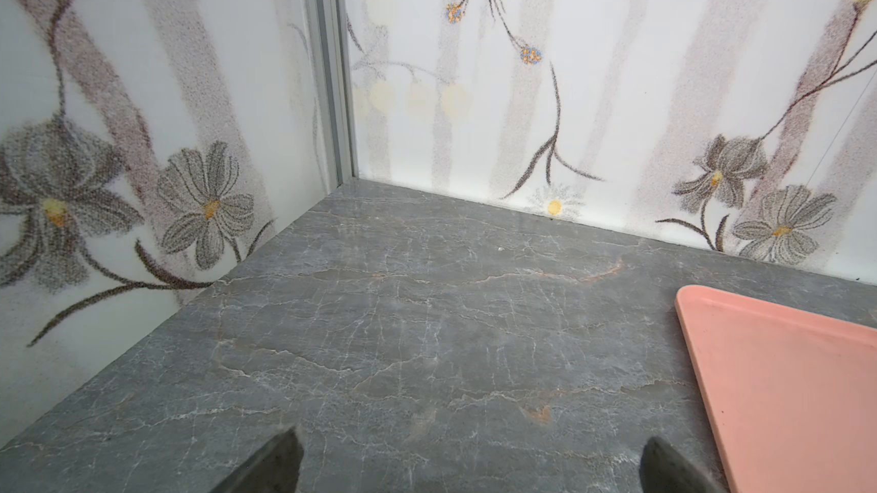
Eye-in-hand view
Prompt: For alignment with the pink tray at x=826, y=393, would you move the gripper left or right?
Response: right

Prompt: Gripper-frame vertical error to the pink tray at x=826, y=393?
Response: down 0.116 m

